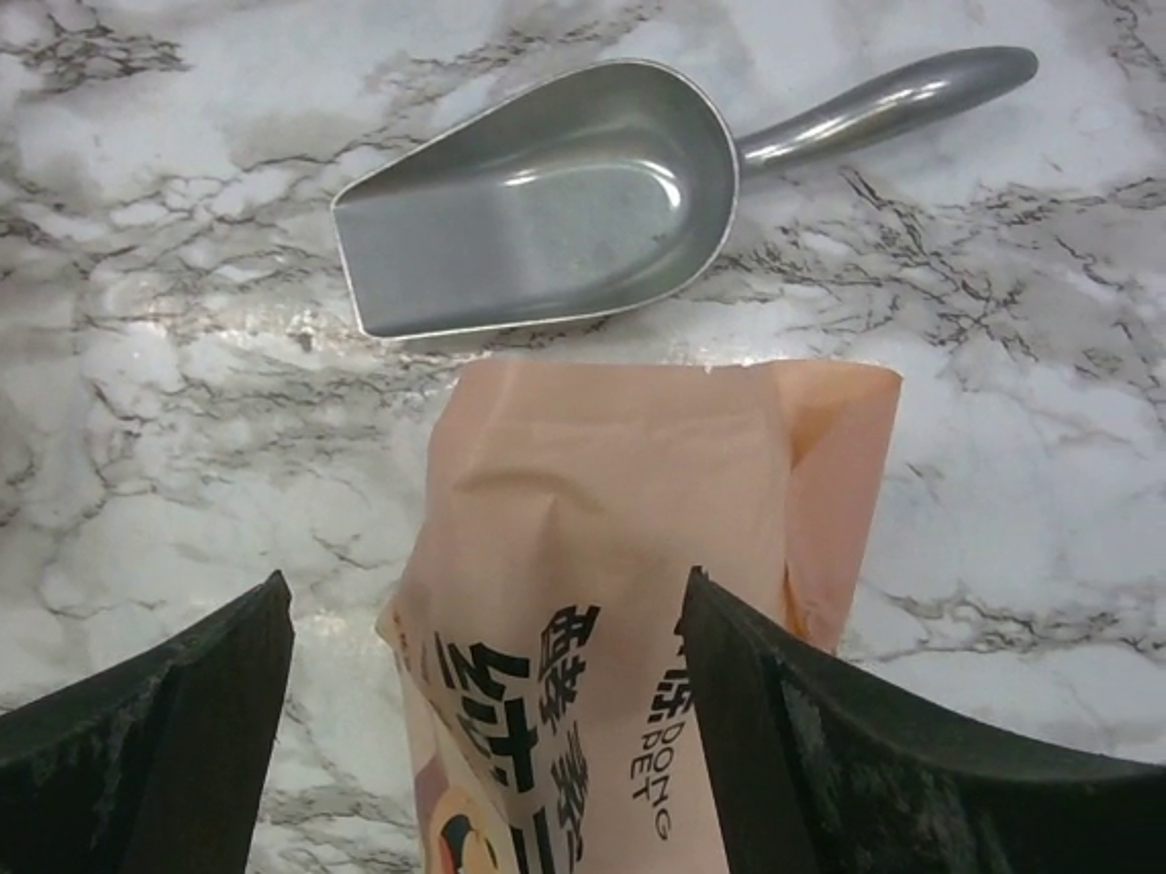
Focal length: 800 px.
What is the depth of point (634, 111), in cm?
27.1
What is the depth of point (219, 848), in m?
0.11
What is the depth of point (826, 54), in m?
0.29
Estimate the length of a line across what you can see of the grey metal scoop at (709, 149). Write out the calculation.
Physical span ≈ 21.3 cm
Opposite edges: (351, 284), (978, 49)
Span in the image = √((978 - 351)² + (284 - 49)²) = 670 px
